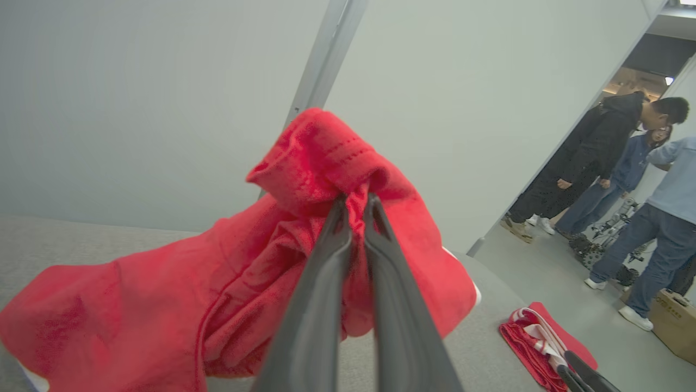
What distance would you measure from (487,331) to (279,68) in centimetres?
60.3

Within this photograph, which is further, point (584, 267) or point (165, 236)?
point (584, 267)

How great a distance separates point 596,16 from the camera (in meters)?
0.761

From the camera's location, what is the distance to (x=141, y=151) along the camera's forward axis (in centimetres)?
51.1

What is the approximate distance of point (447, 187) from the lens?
0.942 metres

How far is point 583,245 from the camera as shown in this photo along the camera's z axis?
2.850m

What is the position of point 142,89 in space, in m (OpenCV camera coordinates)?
(-0.366, -0.175, 0.458)

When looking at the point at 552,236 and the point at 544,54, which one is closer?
the point at 544,54

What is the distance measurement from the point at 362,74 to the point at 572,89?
81.2 centimetres

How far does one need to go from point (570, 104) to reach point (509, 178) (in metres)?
0.334

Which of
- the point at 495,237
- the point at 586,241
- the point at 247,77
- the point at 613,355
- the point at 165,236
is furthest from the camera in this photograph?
the point at 586,241

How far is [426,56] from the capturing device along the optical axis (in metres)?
0.635

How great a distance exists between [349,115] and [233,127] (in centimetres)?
26.7

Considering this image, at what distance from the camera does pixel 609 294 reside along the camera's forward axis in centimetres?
221.2

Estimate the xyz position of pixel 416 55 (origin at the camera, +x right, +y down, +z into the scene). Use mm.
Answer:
(162, -314, 626)

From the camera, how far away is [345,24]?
0.534 meters

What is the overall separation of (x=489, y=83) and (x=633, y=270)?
3.213 m

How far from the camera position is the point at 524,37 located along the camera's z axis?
707 millimetres

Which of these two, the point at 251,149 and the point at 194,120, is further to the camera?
the point at 251,149

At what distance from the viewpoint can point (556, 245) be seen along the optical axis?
2798mm

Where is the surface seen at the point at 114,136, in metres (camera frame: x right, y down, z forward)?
(-0.438, -0.096, 0.480)

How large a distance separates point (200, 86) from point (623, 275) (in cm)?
383.7

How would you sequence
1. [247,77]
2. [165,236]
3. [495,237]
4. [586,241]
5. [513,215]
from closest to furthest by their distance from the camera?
1. [165,236]
2. [247,77]
3. [495,237]
4. [513,215]
5. [586,241]
